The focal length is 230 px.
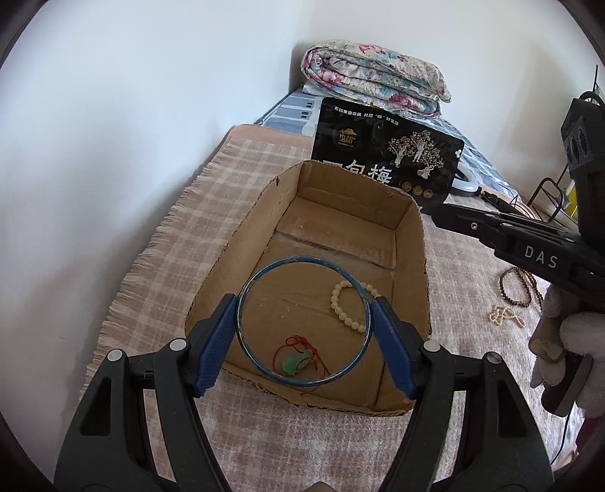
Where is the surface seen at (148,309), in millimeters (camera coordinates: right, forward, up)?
(-157, 190, -71)

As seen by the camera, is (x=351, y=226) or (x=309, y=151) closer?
(x=351, y=226)

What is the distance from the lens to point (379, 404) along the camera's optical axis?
0.502 feet

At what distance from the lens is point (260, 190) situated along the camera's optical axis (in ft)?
1.129

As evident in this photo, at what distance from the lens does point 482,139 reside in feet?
4.213

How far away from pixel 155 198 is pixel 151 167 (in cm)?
4.5

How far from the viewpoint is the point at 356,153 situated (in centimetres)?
32.3

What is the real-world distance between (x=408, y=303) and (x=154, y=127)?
35.0 cm

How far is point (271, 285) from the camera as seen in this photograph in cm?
22.9

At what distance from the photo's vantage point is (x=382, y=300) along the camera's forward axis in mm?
105

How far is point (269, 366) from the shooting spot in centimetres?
17.3

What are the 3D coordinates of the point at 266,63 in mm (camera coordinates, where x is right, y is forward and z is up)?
(-109, 537, 515)

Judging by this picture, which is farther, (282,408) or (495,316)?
(495,316)

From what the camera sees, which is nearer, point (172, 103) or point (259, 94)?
point (172, 103)

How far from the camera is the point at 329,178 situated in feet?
0.988

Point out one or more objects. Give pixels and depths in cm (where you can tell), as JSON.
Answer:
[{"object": "brown bead necklace", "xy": [503, 284]}, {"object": "cream bead bracelet", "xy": [335, 299]}, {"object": "open cardboard box", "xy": [352, 181], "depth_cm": 29.5}, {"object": "red cord", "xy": [314, 349]}, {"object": "thin blue bangle", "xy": [303, 258]}, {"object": "small pearl string", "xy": [503, 314]}]

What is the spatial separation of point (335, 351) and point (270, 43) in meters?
0.757

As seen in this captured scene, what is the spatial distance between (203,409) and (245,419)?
3.7cm
